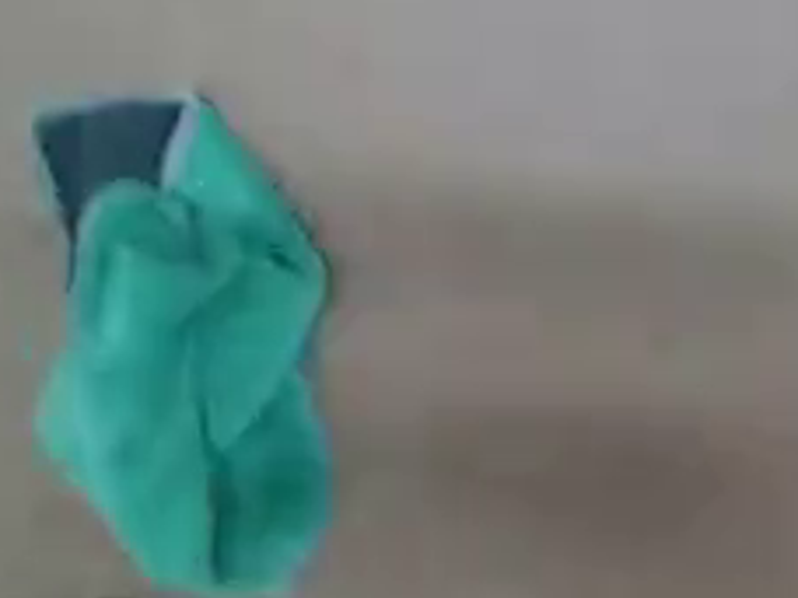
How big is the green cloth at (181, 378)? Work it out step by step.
Physical size ≈ 14.6 cm
Endpoints: (178, 124), (185, 589)
Apparent size = √((185 − 178)² + (589 − 124)²) = 465 px
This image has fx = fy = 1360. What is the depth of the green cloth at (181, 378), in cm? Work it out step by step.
Depth = focal length × physical size ÷ apparent size = 1360 × 14.6 ÷ 465 = 42.7 cm
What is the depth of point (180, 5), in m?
0.429
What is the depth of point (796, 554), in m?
0.448
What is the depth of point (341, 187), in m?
0.436
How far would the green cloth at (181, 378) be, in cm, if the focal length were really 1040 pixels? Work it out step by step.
Depth = focal length × physical size ÷ apparent size = 1040 × 14.6 ÷ 465 = 32.7 cm
